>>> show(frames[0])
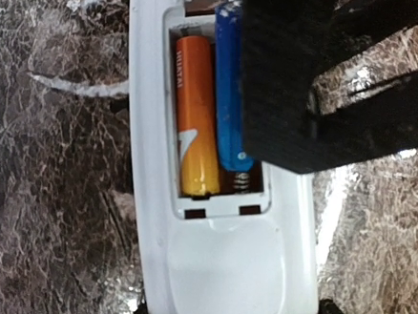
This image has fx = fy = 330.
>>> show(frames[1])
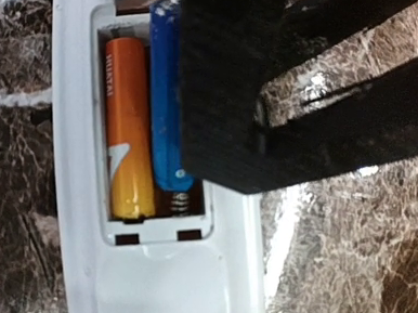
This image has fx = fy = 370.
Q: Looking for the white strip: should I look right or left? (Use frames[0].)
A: left
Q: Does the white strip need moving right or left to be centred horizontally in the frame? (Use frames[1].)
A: right
